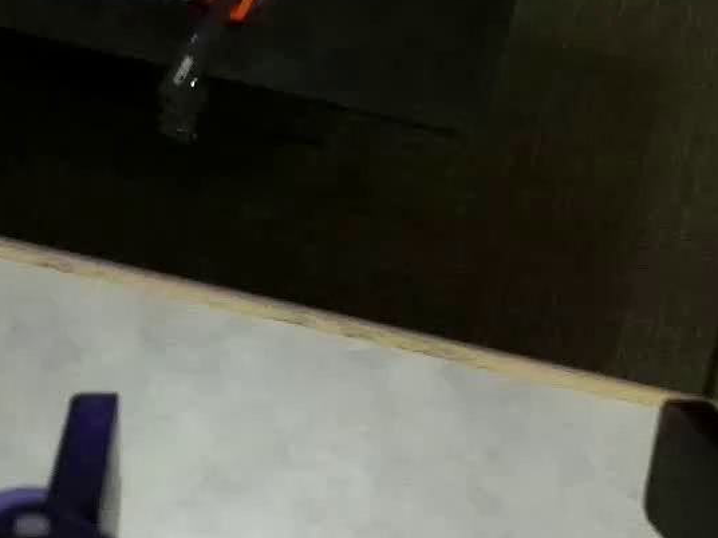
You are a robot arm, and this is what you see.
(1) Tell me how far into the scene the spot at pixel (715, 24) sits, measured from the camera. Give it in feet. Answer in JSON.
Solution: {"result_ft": 5.2}
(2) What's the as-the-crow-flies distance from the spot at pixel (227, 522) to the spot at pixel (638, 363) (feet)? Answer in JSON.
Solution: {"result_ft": 3.5}
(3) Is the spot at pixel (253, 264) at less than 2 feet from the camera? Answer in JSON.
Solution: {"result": false}
